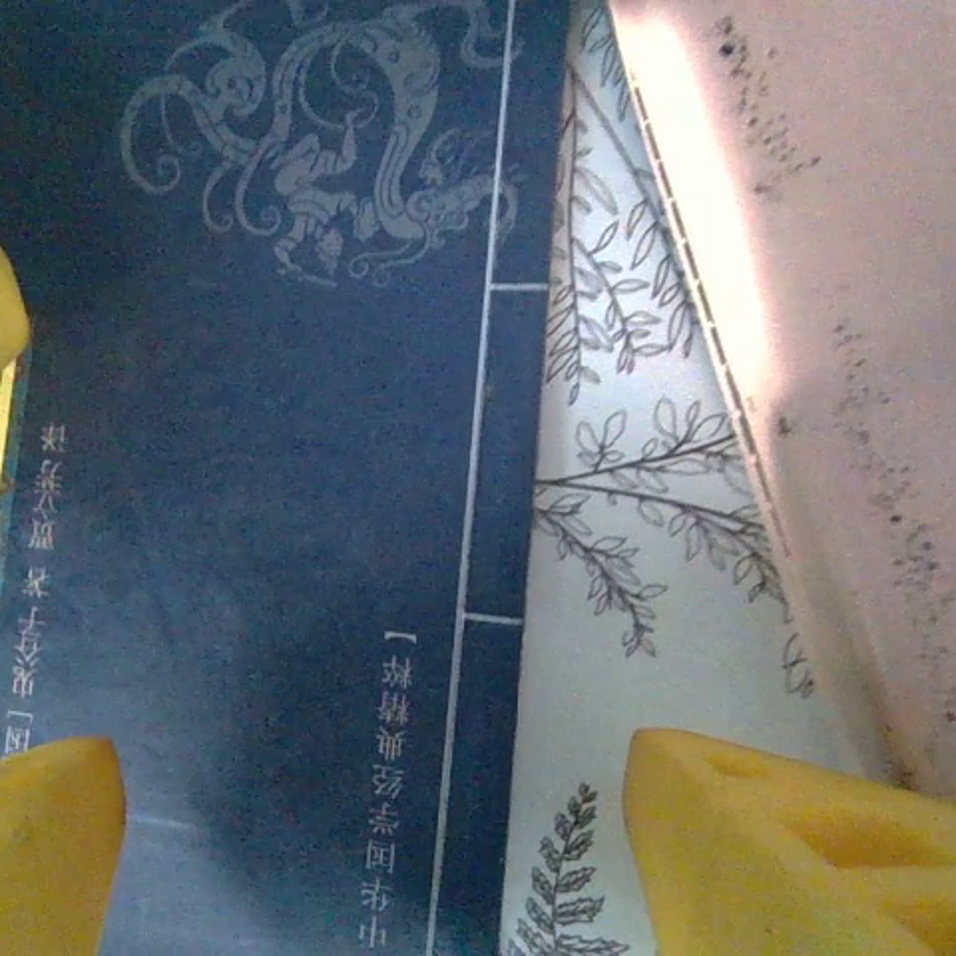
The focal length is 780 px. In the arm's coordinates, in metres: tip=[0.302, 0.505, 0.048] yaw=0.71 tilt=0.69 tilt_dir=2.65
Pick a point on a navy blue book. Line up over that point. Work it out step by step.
Navy blue book: pixel (239, 401)
Where the gripper would land: (421, 745)
Error right in the picture ≈ -0.027 m
Error up in the picture ≈ 0.055 m
Picture right, in the arm's axes = (cos(yaw), sin(yaw)) = (cos(0.71), sin(0.71)) = (0.758, 0.652)
Picture up, in the arm's axes = (-sin(yaw), cos(yaw)) = (-0.652, 0.758)
Move = error right × picture right + error up × picture up = -0.027 × (0.758, 0.652) + 0.055 × (-0.652, 0.758) = (-0.056, 0.024) m
Goal = tip + move = (0.302, 0.505) + (-0.056, 0.024) = (0.246, 0.529) m
Length of the move = √((-0.056)² + 0.024²) = 0.061 m
Lined up before moving (within 0.02 m)? 0.061 ≥ 0.02, so no
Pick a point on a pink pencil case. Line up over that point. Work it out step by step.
Pink pencil case: pixel (835, 299)
Where the gripper would land: (421, 745)
Error right in the picture ≈ 0.061 m
Error up in the picture ≈ 0.061 m
Picture right, in the arm's axes = (cos(yaw), sin(yaw)) = (cos(0.71), sin(0.71)) = (0.758, 0.652)
Picture up, in the arm's axes = (-sin(yaw), cos(yaw)) = (-0.652, 0.758)
Move = error right × picture right + error up × picture up = 0.061 × (0.758, 0.652) + 0.061 × (-0.652, 0.758) = (0.006, 0.086) m
Goal = tip + move = (0.302, 0.505) + (0.006, 0.086) = (0.308, 0.591) m
Length of the move = √(0.006² + 0.086²) = 0.086 m
Lined up before moving (within 0.02 m)? 0.086 ≥ 0.02, so no
